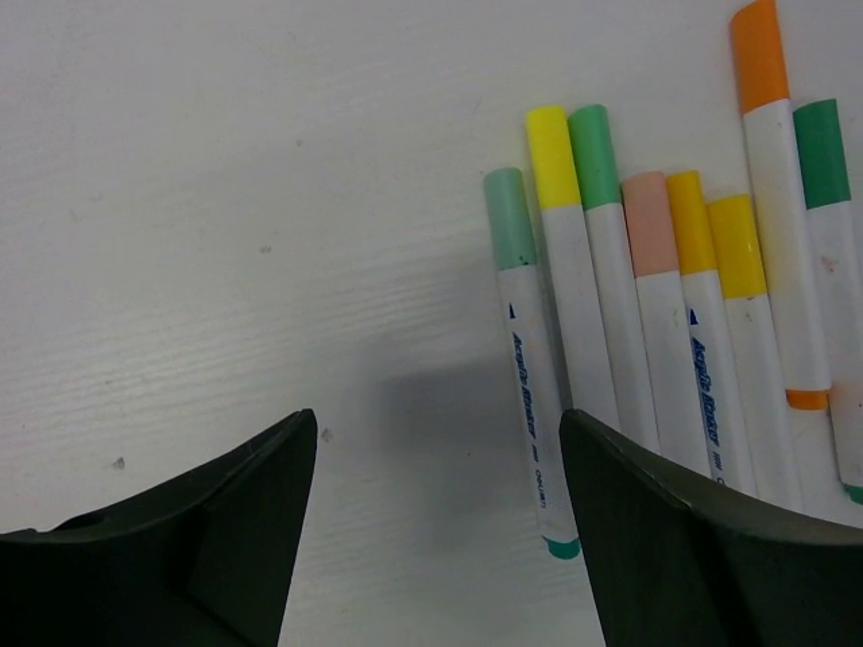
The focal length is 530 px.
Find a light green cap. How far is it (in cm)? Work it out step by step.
Position in the image: (504, 185)
Edge pixels: (501, 168), (517, 265)
Size in the image = √((517 − 501)² + (265 − 168)²) = 98 px
Actual size ≈ 3.1 cm
Distance = focal length × actual size / size in the image = 530 × 3.1 / 98 = 16.8 cm
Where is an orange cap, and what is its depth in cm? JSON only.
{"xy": [757, 37], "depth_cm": 15.5}
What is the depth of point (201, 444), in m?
0.184
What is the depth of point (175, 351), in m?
0.183
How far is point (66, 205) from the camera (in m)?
0.183
